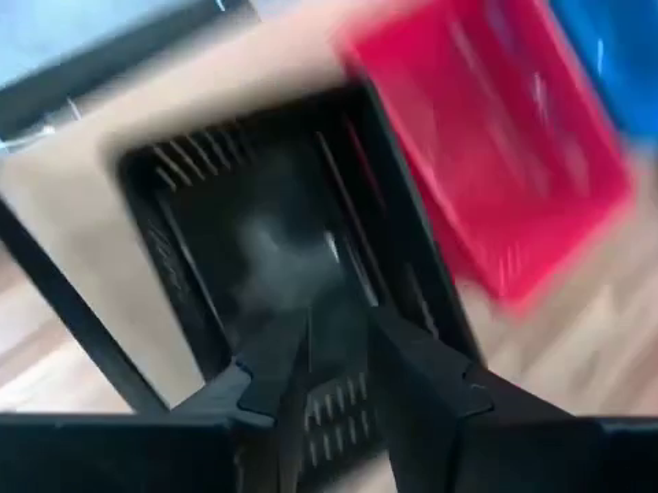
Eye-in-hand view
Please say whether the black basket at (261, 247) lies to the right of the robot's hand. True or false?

false

